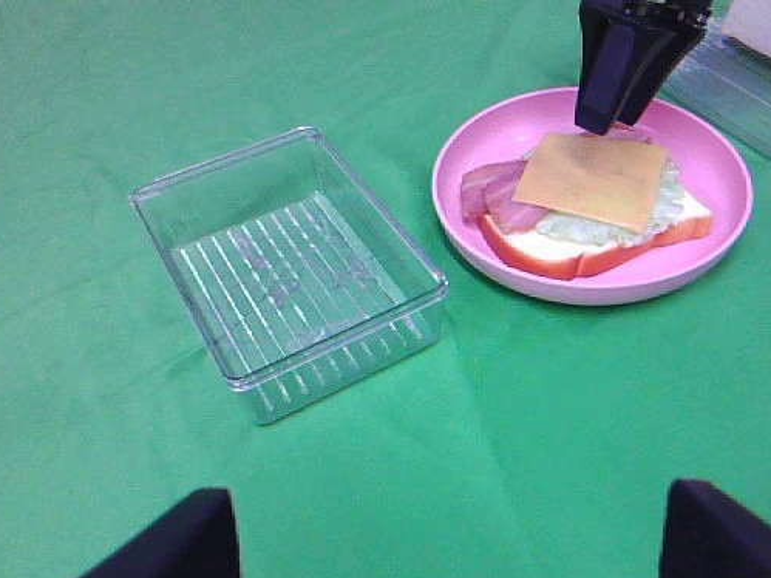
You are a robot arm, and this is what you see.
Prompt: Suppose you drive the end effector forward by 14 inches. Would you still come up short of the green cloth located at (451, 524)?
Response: no

